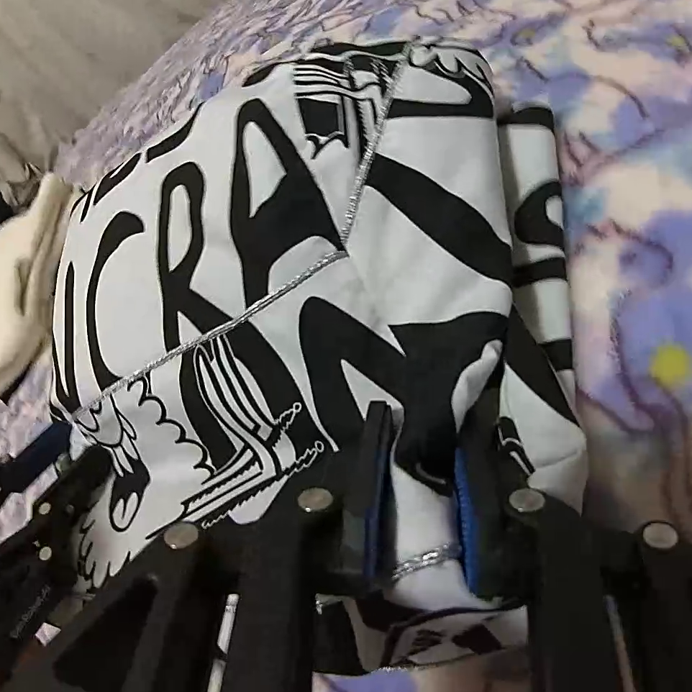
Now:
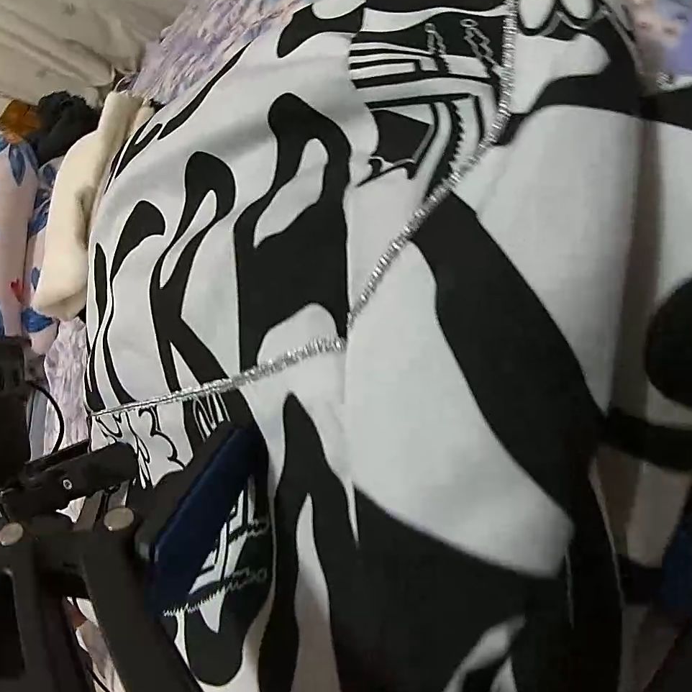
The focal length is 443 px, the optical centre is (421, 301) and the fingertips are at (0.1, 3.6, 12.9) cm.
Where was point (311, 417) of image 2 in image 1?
[336, 304]
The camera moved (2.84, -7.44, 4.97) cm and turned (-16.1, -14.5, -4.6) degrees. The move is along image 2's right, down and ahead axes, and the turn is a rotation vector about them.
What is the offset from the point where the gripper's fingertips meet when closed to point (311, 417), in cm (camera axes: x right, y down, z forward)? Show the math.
In image 1: (336, 304)
Lens distortion: small
Without the rotation = (336, 304) rotated by (16.1, 14.5, 4.6) degrees = (454, 174)
Disparity in y = 174 − 417 = -243 px
Pixels from centre = 174 − 301 = -127 px
Depth = (focal length × move down − pixels from centre × move ahead) ÷ disparity = (443 × (-7.44) − (-127) × 4.97) ÷ (-243) = (-3295.92 − (-631.19)) ÷ (-243) = -2664.73 ÷ (-243) = 11.0 cm
Right of the camera = (x − centre x) × depth ÷ focal length = (311 − 421) × 11.0 ÷ 443 = -2.7 cm
Down from the camera = (y − centre y) × depth ÷ focal length = (417 − 301) × 11.0 ÷ 443 = 2.9 cm
From the fingertips = (right, down, depth) − fingertips = (-2.7, 2.9, 11.0) − (0.1, 3.6, 12.9) = (-2.8, -0.7, -1.9) cm
If I closed now, would that point be between the fingertips? maybe
